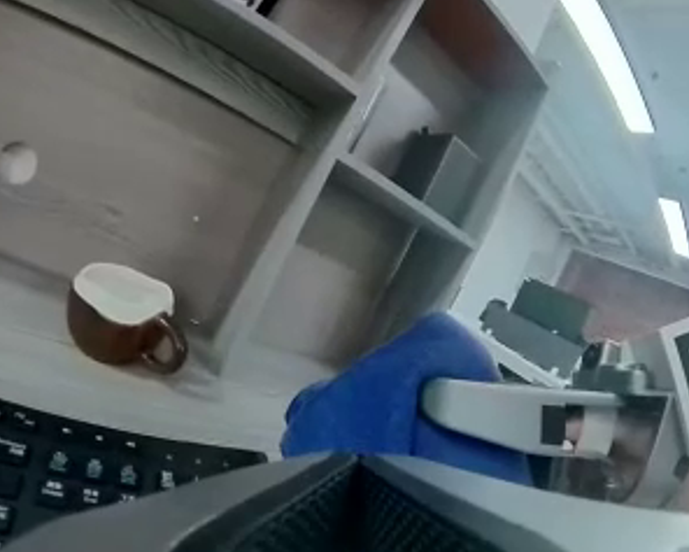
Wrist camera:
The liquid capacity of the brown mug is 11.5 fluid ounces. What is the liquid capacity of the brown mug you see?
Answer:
11.5 fluid ounces
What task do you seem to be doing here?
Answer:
I seem to be handling a blue cloth at a desk, perhaps to wipe or tidy it.
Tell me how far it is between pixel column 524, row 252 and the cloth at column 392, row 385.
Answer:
526 cm
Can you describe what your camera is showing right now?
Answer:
A tilted view of a desk with a brown mug with a white interior, a black keyboard, a blue cloth by a gripper, and grey wooden shelves behind, with bright ceiling lights in the room beyond.
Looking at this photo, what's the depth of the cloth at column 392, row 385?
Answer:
19 cm
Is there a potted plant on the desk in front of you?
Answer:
No, there isn't.
